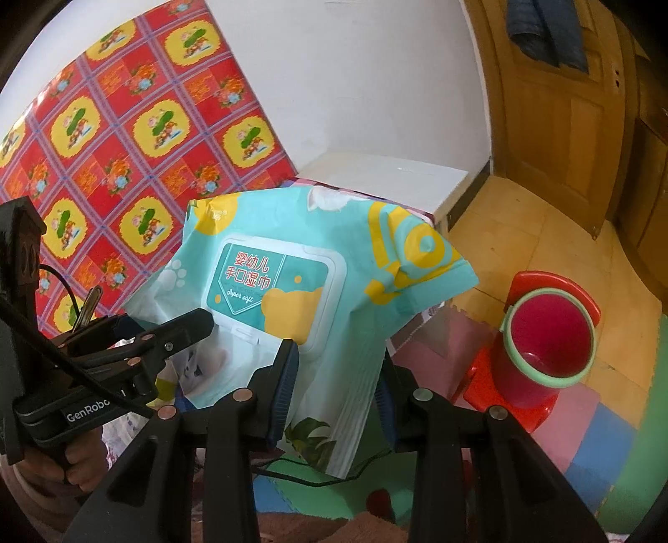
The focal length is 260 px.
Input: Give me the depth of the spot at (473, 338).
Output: ~92.9 centimeters.
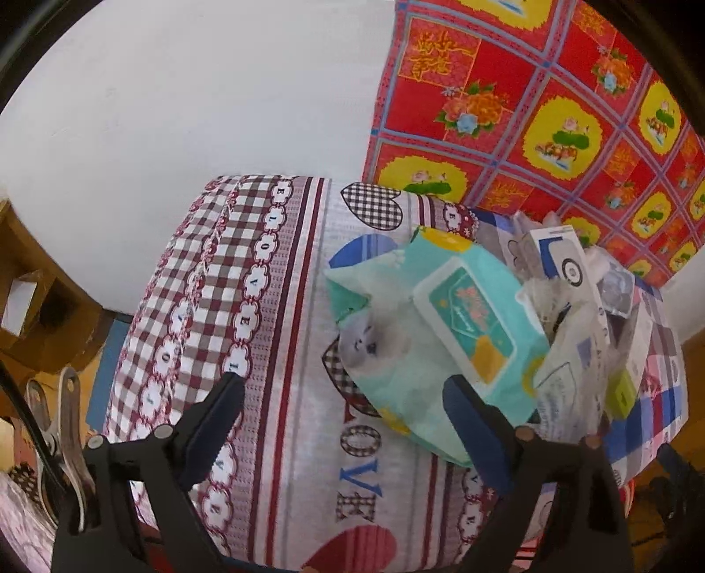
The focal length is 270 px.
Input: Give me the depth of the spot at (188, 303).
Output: ~21.8 centimeters.
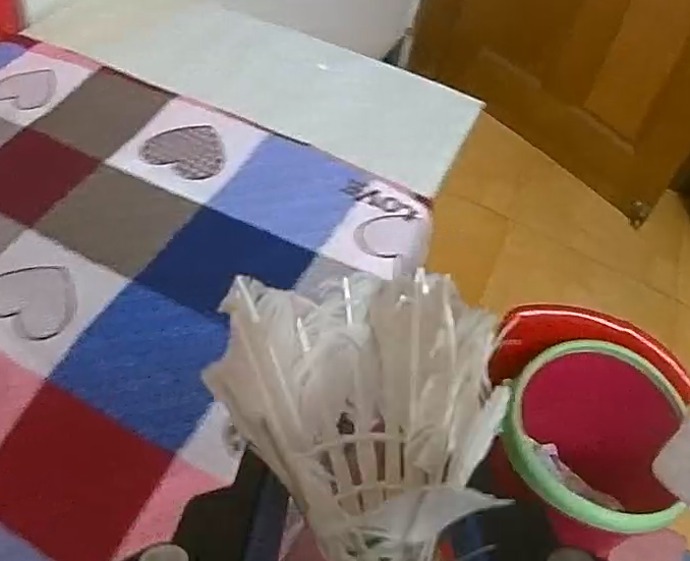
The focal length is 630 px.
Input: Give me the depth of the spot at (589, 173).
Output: ~168.6 centimeters.
